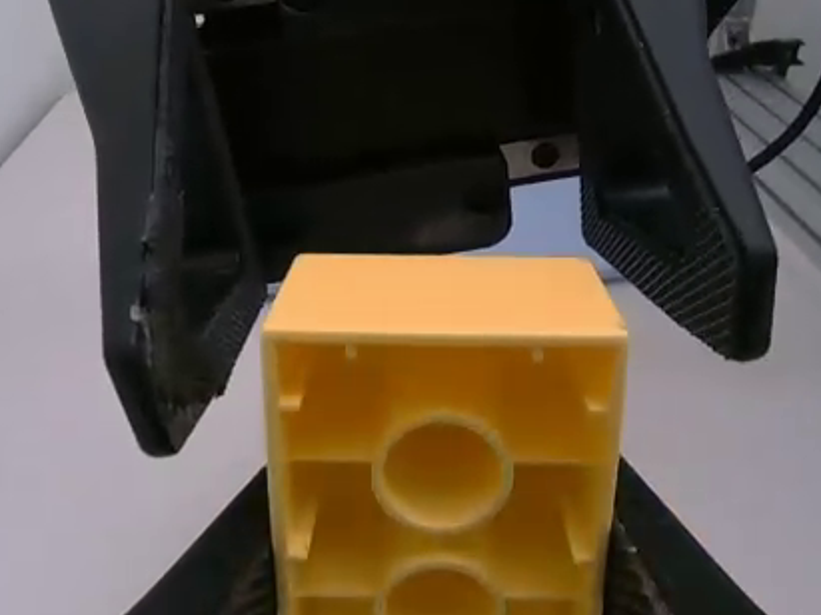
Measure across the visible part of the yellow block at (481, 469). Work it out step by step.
Actual size ~ 3.3 cm
Edge pixels: (268, 469), (618, 469)
Size in pixels = 618 - 268 = 350 px
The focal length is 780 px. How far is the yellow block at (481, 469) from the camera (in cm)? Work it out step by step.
Depth = focal length * actual size / size in pixels = 780 * 3.3 / 350 = 7.4 cm
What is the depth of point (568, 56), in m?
0.147
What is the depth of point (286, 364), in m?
0.070
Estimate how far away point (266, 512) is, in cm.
7.5
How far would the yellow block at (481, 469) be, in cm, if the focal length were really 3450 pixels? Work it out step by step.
Depth = focal length * actual size / size in pixels = 3450 * 3.3 / 350 = 32.5 cm
